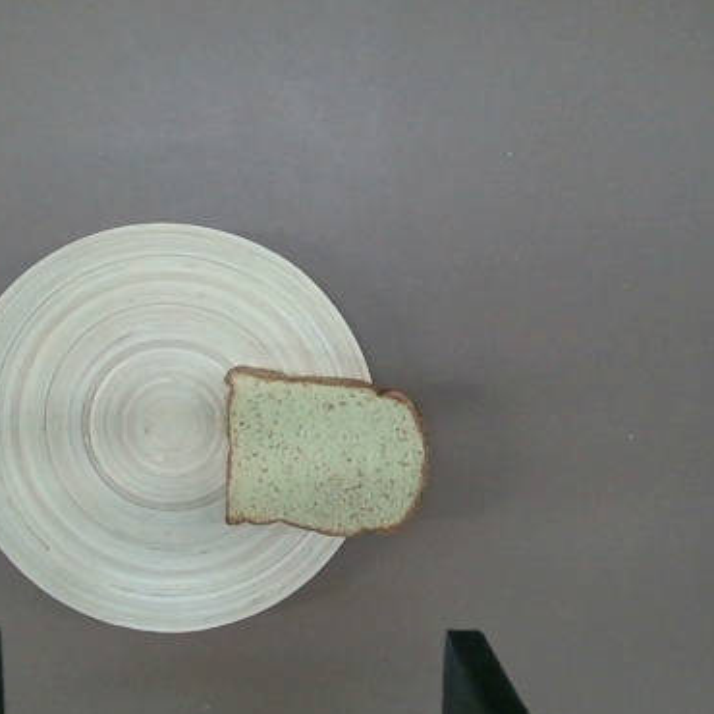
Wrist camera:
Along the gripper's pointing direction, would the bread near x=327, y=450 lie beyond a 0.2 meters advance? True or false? True
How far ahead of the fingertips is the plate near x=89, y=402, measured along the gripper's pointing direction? 0.384 meters
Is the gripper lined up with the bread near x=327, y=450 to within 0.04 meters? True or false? False
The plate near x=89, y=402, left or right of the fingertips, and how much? 0.125 meters to the left
